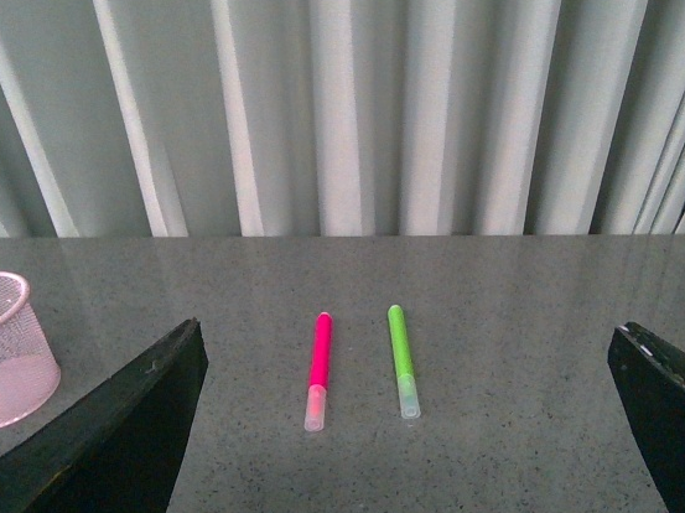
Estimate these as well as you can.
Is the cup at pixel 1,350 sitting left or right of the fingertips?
Left.
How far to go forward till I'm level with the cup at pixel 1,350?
194 millimeters.
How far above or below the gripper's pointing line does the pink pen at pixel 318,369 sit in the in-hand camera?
Down 261 millimeters.
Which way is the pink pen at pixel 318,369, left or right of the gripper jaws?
Left.
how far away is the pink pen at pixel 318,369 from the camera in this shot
439 millimeters.
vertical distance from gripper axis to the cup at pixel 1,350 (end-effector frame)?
Down 195 millimeters.
